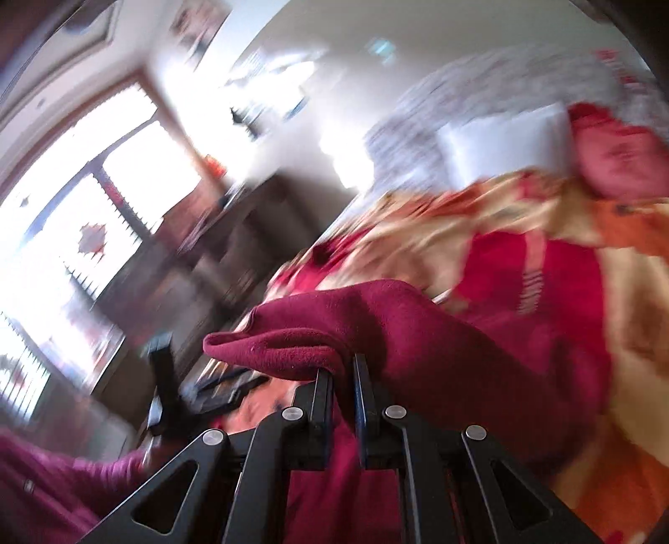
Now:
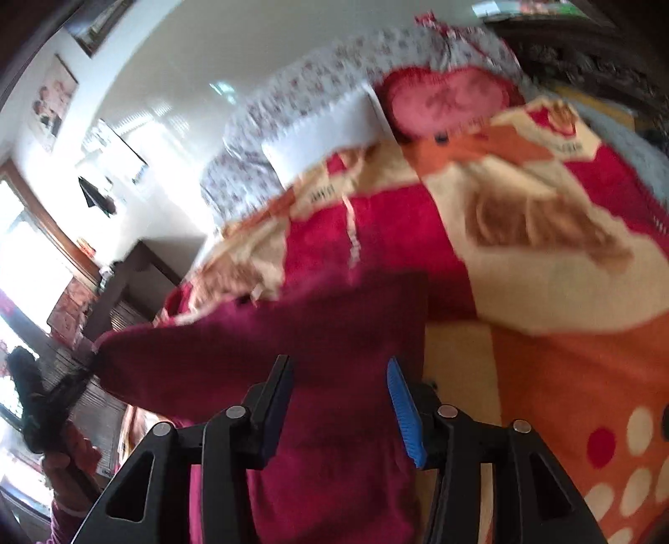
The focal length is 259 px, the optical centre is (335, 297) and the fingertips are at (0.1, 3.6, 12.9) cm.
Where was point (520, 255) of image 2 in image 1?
[650, 372]
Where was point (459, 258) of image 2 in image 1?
[607, 348]
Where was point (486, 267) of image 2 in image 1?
[626, 368]
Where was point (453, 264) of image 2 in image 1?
[602, 351]
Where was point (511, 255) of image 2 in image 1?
[646, 365]
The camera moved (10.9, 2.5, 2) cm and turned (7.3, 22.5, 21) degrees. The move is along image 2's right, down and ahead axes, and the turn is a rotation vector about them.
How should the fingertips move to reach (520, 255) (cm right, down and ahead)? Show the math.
Same point in image 1: (650, 372)
Lens distortion: too large to triangulate
Depth by eye ≈ 19.0 cm
Right of the camera ≈ 16.8 cm
Down from the camera ≈ -3.8 cm
Offset = (right, down, depth) - fingertips = (16.8, -3.8, 19.0) - (0.1, 3.6, 12.9) = (16.7, -7.4, 6.1) cm
If I closed now, would that point be between the fingertips? no
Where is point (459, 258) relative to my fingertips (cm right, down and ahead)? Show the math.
Same point in image 1: (607, 348)
Lens distortion: too large to triangulate
Depth by eye ≈ 22.1 cm
Right of the camera ≈ 11.6 cm
Down from the camera ≈ -3.6 cm
Offset = (right, down, depth) - fingertips = (11.6, -3.6, 22.1) - (0.1, 3.6, 12.9) = (11.5, -7.2, 9.2) cm
If I closed now, would that point be between the fingertips? no
